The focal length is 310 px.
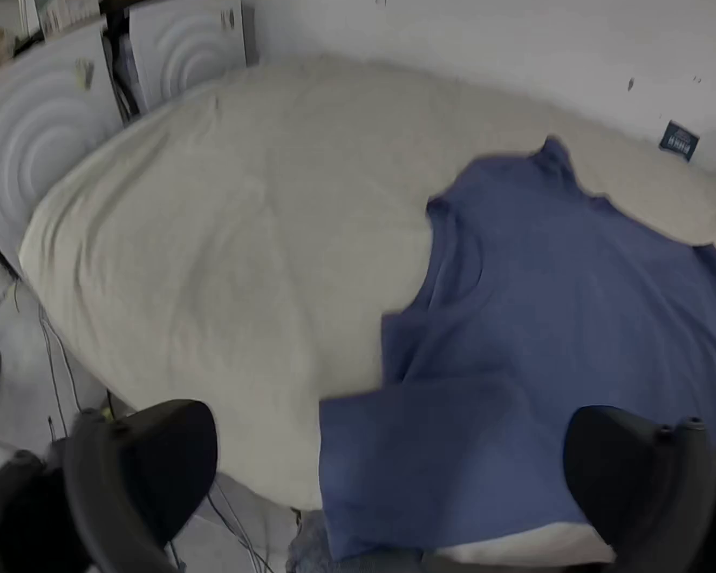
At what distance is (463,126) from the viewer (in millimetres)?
540

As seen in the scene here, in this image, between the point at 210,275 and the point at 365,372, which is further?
the point at 210,275

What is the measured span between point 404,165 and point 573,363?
353 millimetres

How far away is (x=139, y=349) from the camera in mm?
272

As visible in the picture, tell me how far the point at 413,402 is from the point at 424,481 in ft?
0.21

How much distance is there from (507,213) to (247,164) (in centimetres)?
39.5

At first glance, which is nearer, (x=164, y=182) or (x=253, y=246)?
(x=253, y=246)

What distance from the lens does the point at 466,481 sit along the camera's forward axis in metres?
0.19

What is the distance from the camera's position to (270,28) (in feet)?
3.33

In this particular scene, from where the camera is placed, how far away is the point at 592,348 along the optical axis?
255mm

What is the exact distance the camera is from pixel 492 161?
0.43m

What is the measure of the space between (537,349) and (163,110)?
0.95 metres

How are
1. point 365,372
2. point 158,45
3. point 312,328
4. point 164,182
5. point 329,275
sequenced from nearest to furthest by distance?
point 365,372, point 312,328, point 329,275, point 164,182, point 158,45

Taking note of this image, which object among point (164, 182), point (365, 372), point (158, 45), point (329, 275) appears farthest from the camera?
point (158, 45)

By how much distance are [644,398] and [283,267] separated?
41.5 cm

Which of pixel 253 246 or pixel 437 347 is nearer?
pixel 437 347

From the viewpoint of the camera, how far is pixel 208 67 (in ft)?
2.95

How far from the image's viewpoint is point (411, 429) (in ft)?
0.72

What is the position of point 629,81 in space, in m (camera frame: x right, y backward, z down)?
(0.937, -0.608, -0.702)

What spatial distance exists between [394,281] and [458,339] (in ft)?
0.28

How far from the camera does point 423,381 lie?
0.800 ft

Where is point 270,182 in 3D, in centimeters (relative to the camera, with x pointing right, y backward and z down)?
(-12.9, -41.5, -14.6)

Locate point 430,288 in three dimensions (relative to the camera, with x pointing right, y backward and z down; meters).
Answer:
(0.072, -0.303, 0.002)
